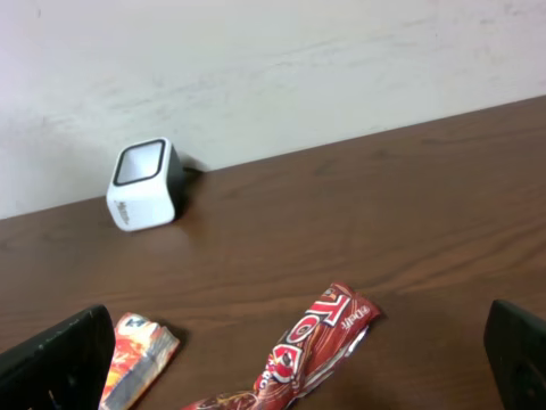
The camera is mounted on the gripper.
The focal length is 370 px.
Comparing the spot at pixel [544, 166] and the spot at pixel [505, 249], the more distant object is the spot at pixel [544, 166].
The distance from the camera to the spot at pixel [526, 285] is 27.4 cm.
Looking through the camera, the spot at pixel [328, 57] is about 53.3 cm away.
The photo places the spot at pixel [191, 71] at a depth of 55.7 cm.
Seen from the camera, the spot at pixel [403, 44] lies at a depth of 51.7 cm.
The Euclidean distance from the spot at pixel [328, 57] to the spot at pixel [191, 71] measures 20.4 cm.
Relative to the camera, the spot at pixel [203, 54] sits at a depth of 54.3 cm.
